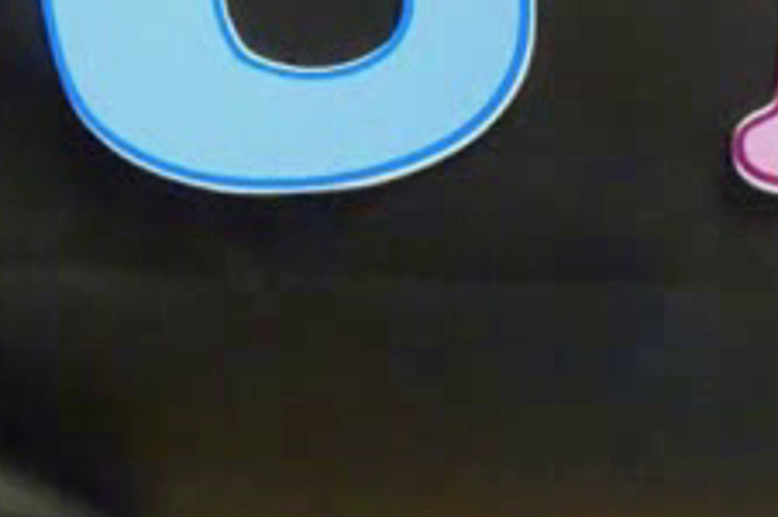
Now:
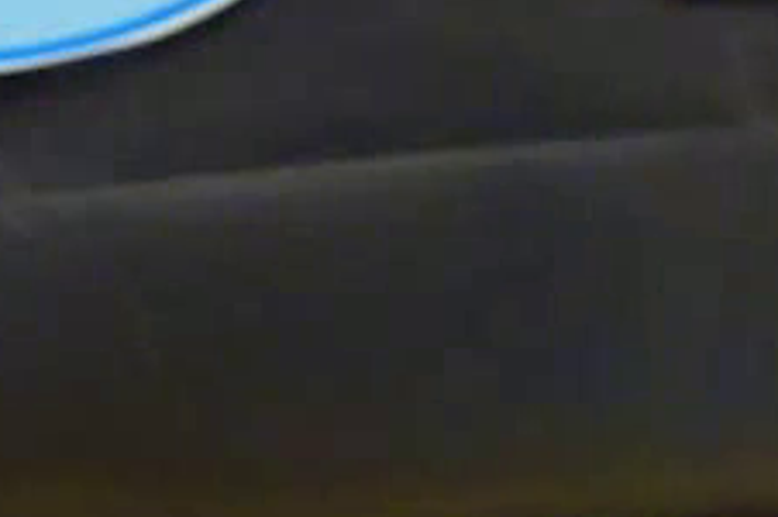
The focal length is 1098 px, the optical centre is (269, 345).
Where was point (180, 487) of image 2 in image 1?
[338, 477]
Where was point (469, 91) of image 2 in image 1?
[580, 229]
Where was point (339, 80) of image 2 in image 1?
[494, 213]
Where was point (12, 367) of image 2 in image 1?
[235, 378]
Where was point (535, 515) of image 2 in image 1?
out of view
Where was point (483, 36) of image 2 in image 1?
[593, 194]
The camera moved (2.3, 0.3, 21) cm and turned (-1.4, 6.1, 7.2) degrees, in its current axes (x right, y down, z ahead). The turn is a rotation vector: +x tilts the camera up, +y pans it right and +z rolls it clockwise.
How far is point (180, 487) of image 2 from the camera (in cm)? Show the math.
Same point in image 1: (338, 477)
Lens distortion: too large to triangulate
Depth by eye ≈ 53.9 cm
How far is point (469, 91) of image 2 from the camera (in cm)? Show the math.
Same point in image 1: (580, 229)
Lens distortion: too large to triangulate
Depth by eye ≈ 40.0 cm
